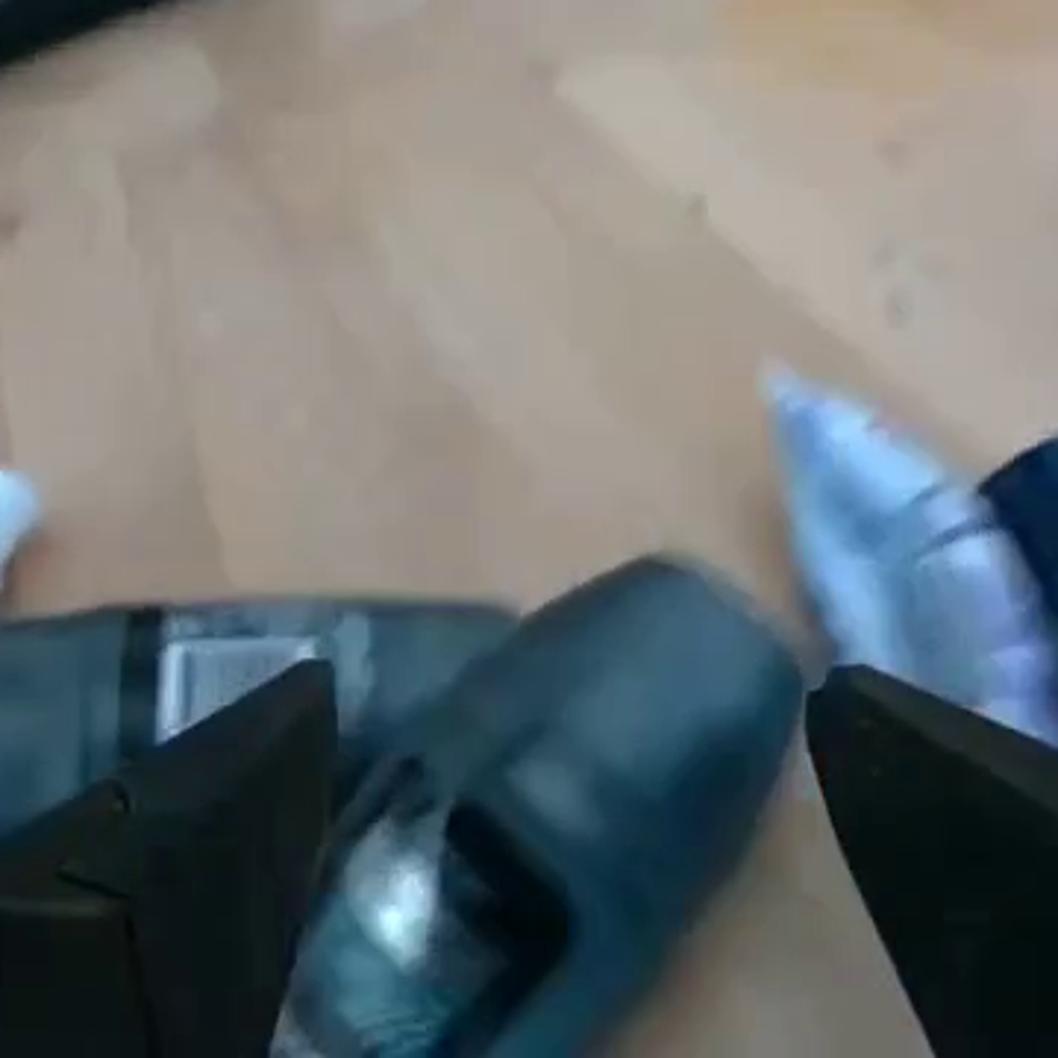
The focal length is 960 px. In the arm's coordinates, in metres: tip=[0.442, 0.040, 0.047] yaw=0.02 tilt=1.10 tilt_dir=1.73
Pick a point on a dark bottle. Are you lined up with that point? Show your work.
Dark bottle: pixel (559, 780)
Going straight down, the gripper lands at: (580, 733)
Error right in the picture ≈ -0.003 m
Error up in the picture ≈ -0.005 m
Picture right, in the arm's axes = (cos(yaw), sin(yaw)) = (cos(0.02), sin(0.02)) = (1.000, 0.020)
Picture up, in the arm's axes = (-sin(yaw), cos(yaw)) = (-0.020, 1.000)
Move = error right × picture right + error up × picture up = -0.003 × (1.000, 0.020) + (-0.005) × (-0.020, 1.000) = (-0.003, -0.005) m
New position = tip + move = (0.442, 0.040) + (-0.003, -0.005) = (0.439, 0.035) m
Length of the move = √((-0.003)² + (-0.005)²) = 0.006 m
Lined up (within 0.02 m)? 0.006 < 0.02, so yes
